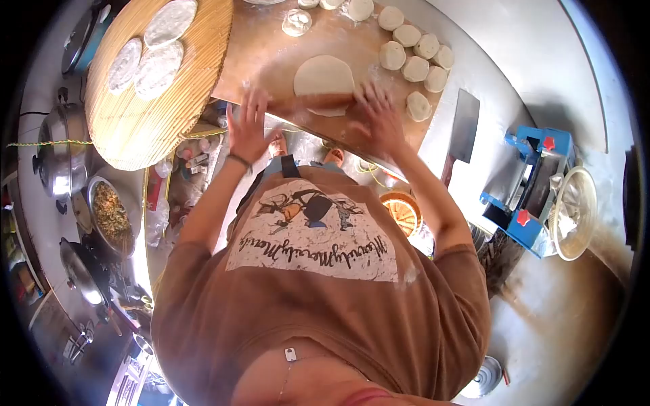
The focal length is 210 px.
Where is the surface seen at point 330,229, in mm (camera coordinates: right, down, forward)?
(9, 33, 233)

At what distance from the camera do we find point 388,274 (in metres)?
0.195

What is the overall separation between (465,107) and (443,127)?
0.363 feet

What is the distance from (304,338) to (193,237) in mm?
244

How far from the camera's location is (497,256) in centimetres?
194.5

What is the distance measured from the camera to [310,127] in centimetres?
47.5

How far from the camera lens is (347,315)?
0.169m

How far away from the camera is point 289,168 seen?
458 mm

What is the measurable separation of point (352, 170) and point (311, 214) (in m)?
1.183

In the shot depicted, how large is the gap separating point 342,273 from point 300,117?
377 mm

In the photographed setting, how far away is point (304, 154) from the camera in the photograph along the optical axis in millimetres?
1344

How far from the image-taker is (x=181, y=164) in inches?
49.27

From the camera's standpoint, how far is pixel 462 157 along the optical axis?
1.721 ft

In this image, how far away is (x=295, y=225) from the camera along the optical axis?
9.37 inches

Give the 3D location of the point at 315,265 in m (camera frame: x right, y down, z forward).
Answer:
(-0.007, 0.064, 0.197)

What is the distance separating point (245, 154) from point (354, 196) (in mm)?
216

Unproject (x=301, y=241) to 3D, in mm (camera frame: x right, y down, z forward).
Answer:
(-23, 44, 214)
